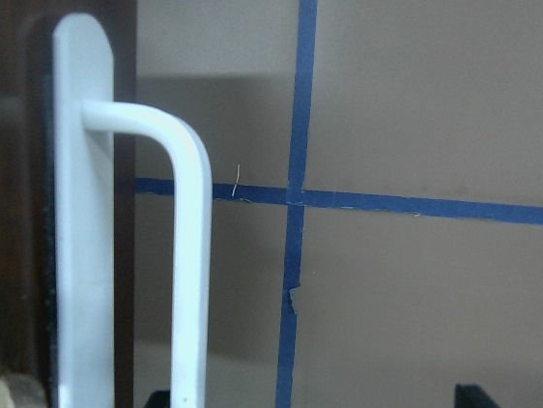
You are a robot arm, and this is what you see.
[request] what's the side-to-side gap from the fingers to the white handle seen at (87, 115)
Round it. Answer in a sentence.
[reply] Taken left-right from the claw, the white handle seen at (87, 115) is located 7 cm to the left.
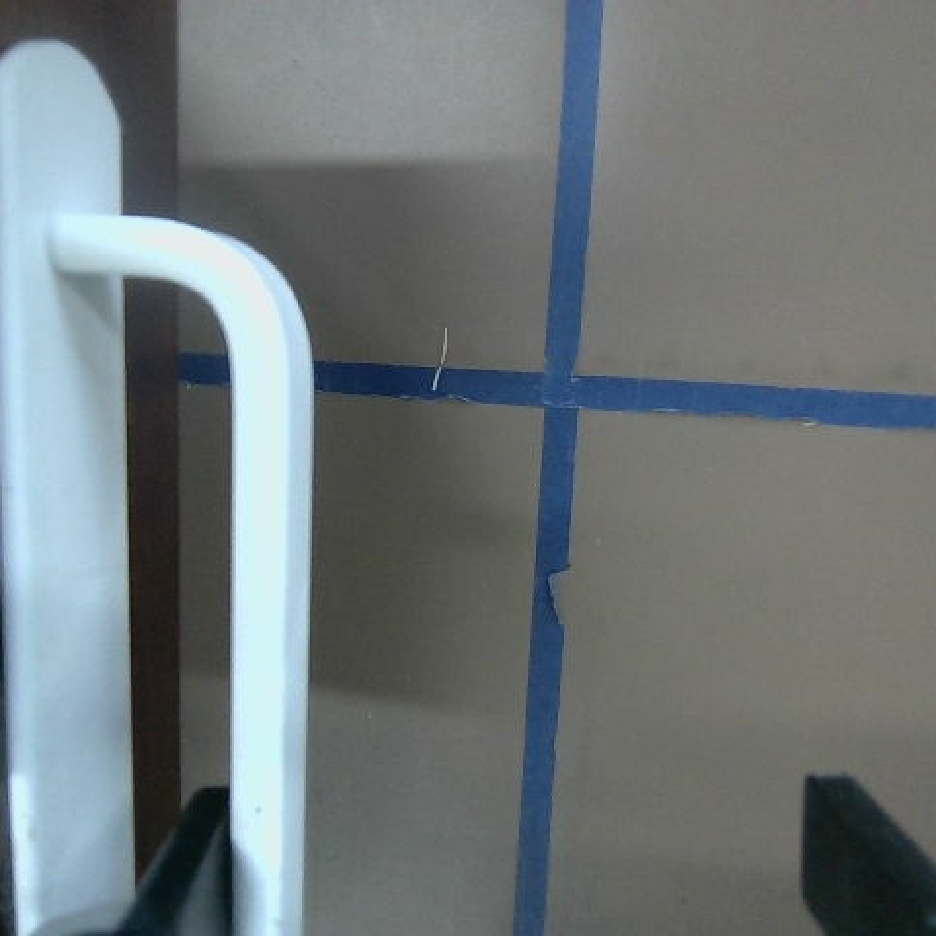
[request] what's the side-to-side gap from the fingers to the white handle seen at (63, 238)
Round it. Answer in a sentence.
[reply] Taken left-right from the claw, the white handle seen at (63, 238) is located 7 cm to the left.
